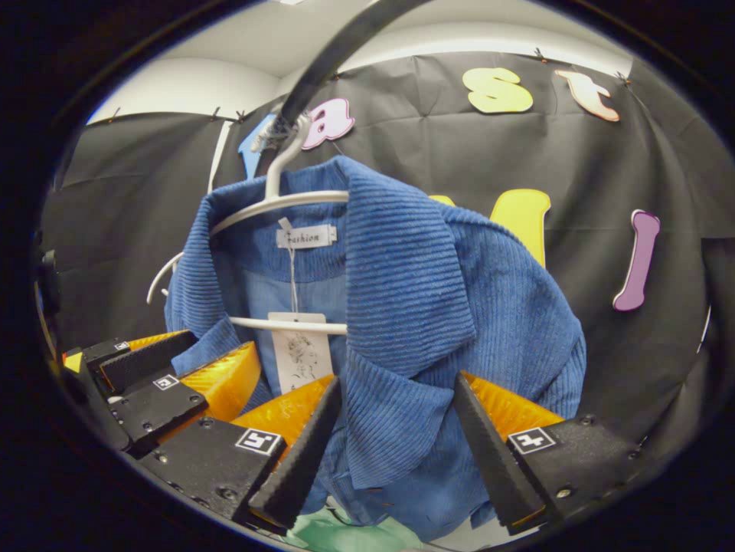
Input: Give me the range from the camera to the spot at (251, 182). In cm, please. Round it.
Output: Around 17 centimeters
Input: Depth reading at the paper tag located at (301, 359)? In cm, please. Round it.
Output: Around 19 centimeters
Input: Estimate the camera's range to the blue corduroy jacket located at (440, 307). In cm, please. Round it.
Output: Around 13 centimeters
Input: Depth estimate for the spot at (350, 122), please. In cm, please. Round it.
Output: Around 66 centimeters
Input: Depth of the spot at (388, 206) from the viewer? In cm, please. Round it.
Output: Around 12 centimeters
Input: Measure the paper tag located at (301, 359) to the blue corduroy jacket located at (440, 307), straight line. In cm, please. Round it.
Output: Around 13 centimeters
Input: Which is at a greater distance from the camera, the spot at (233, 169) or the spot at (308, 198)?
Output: The spot at (233, 169)
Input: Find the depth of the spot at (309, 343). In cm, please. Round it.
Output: Around 19 centimeters
